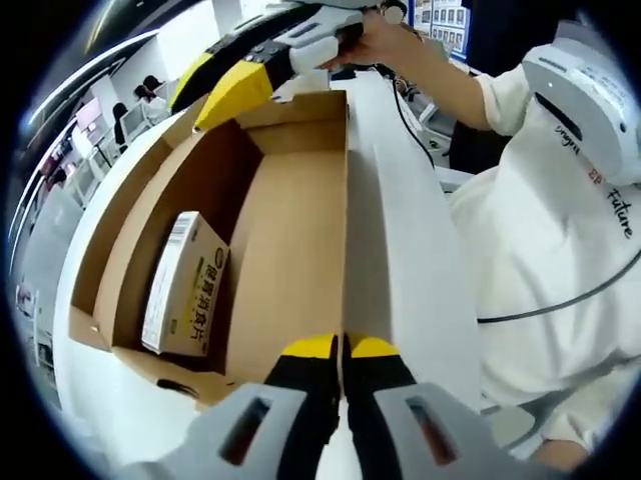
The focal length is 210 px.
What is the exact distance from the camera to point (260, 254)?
0.203 metres

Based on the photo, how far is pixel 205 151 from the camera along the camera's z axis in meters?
0.186

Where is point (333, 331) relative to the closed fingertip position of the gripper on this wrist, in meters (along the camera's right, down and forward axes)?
(0.003, 0.021, 0.038)

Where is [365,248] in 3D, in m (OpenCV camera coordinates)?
(0.032, 0.005, 0.206)

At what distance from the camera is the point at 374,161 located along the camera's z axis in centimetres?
27.6

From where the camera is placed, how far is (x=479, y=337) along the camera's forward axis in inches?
5.86

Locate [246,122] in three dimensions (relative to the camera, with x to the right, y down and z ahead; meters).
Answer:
(-0.113, -0.161, 0.231)

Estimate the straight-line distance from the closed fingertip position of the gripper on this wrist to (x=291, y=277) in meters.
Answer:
0.076

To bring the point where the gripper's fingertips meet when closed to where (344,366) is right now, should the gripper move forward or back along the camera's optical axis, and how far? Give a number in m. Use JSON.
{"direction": "back", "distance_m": 0.045}

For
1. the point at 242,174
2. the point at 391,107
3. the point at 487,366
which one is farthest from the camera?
the point at 391,107

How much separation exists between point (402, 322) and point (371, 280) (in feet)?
0.156

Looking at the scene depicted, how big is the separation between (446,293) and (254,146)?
0.991 ft

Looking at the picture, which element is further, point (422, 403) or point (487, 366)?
point (487, 366)

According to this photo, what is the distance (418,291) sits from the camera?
179mm

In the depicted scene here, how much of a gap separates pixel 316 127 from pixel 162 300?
254mm

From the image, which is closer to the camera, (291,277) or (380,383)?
(380,383)

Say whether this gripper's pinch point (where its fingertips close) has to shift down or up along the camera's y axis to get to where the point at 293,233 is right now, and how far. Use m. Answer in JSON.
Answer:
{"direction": "up", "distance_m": 0.061}

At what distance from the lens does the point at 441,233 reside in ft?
0.688

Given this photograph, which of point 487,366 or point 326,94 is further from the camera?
point 326,94

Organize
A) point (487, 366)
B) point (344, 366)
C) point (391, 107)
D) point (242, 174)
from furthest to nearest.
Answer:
point (391, 107)
point (242, 174)
point (487, 366)
point (344, 366)

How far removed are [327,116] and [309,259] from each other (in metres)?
0.177

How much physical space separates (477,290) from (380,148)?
23.8 centimetres

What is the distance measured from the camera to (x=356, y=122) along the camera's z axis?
1.119 ft

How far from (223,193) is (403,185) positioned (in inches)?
8.77

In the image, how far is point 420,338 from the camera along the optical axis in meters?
0.157

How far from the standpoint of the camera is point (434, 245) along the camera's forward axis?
0.203 metres

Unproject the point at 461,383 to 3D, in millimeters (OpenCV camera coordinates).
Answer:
(112, 122, 129)
